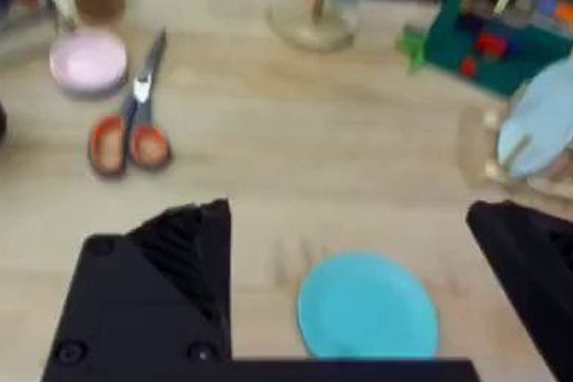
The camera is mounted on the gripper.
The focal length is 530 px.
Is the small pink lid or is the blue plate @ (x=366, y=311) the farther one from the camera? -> small pink lid
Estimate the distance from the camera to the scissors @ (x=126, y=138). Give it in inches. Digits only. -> 20.0
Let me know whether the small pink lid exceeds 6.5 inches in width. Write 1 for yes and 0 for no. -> 0
